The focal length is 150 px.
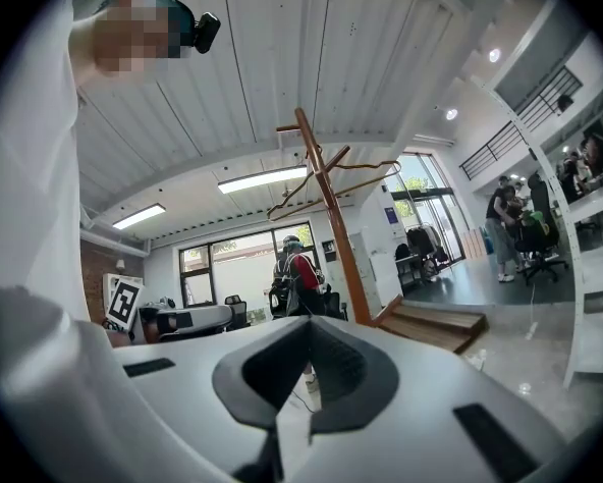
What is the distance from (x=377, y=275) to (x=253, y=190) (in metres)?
2.851

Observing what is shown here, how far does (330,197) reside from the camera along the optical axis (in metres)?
0.342

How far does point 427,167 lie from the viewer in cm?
434.5

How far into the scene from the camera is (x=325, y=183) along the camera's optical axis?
1.037 ft

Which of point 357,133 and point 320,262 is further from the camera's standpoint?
point 320,262

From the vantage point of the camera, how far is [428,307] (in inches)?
71.93

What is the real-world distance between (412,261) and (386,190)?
203.6 centimetres

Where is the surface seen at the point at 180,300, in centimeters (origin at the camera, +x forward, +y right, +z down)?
(320.7, -304.4, 146.5)

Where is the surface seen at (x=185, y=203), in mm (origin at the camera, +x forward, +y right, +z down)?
(2475, -2164, -706)

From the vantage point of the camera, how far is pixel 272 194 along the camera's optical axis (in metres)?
2.958

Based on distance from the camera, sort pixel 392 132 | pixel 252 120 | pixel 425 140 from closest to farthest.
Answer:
pixel 252 120, pixel 392 132, pixel 425 140

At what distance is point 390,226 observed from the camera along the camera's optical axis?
3.471 metres

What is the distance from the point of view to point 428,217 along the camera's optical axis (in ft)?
12.498

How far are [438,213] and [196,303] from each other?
290.65 inches

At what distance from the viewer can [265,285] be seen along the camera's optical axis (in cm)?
342.0

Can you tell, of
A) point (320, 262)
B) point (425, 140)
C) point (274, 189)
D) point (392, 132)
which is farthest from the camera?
point (425, 140)

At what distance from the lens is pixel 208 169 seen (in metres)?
1.695

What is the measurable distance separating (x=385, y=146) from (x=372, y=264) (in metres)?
2.101

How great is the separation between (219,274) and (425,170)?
7.309m

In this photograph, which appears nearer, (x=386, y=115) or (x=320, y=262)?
(x=386, y=115)

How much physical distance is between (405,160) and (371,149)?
11.747ft

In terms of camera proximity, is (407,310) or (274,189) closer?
(407,310)

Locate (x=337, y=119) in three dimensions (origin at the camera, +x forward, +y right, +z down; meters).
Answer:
(1.604, 0.439, -1.536)
